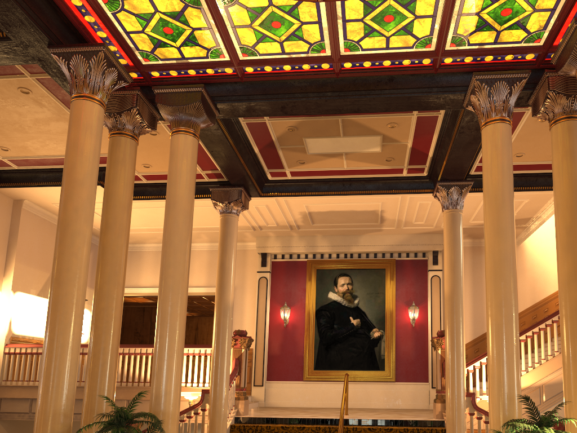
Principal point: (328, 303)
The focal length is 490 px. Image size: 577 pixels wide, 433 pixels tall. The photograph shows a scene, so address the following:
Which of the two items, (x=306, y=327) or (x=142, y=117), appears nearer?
(x=142, y=117)

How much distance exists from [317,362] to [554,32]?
982 cm

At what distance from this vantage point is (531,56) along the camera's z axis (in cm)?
597

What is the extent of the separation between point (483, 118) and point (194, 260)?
10622 millimetres

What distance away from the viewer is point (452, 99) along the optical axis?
6393mm

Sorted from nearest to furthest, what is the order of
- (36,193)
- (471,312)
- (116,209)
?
1. (116,209)
2. (36,193)
3. (471,312)

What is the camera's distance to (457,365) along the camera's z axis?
8.56 metres

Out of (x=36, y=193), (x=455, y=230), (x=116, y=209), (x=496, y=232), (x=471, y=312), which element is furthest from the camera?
(x=471, y=312)

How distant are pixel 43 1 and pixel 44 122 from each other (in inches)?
116

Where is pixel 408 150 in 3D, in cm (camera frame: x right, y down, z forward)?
(136, -263, 840)

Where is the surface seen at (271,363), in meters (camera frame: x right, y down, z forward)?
(-1.55, 1.68, 13.82)

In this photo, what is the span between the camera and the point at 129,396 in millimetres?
10348

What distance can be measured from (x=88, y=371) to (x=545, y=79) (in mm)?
6421

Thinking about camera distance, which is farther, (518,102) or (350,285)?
(350,285)

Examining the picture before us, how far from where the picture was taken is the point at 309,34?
563 cm

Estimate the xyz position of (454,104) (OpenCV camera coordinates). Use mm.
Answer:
(1652, -2648, 6496)

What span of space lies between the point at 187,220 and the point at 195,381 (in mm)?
5086

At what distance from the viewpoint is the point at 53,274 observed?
518 centimetres

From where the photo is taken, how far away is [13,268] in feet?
36.2

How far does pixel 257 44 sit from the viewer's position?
581cm

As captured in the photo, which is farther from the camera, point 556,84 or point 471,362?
point 471,362

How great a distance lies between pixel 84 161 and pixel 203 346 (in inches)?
220

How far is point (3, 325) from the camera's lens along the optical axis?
10.8 meters
